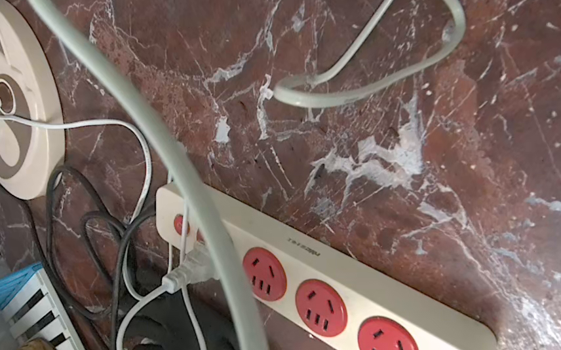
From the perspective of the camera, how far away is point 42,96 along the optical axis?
43.4cm

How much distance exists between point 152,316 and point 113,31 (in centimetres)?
25.1

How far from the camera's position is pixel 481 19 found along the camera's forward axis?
0.698ft

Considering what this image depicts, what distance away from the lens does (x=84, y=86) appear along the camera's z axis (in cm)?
41.8

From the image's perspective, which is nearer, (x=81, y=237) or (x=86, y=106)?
(x=86, y=106)

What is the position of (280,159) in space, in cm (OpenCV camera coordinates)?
(-0.1, -1.0, 30.4)

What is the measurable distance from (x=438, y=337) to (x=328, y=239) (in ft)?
0.293

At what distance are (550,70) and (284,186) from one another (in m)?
0.166

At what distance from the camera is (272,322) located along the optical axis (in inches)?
13.88

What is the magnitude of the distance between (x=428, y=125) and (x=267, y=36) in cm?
11.3

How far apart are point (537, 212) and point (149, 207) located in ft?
1.012

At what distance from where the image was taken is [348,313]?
10.58 inches

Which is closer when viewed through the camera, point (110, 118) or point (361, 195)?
point (361, 195)

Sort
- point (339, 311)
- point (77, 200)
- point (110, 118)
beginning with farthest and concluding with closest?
1. point (77, 200)
2. point (110, 118)
3. point (339, 311)

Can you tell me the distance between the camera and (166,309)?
411 mm

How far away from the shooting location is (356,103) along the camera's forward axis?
10.25 inches

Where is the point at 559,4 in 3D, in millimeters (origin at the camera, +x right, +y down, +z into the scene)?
(117, -67, 195)

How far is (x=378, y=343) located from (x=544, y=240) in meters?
0.101

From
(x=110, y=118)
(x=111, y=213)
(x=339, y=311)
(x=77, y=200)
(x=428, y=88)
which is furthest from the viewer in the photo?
(x=77, y=200)

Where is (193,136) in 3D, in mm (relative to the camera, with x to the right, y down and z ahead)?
(-70, -28, 348)

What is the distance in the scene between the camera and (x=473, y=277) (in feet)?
0.814

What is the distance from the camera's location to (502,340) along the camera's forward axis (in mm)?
248

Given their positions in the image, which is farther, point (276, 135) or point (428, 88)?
point (276, 135)
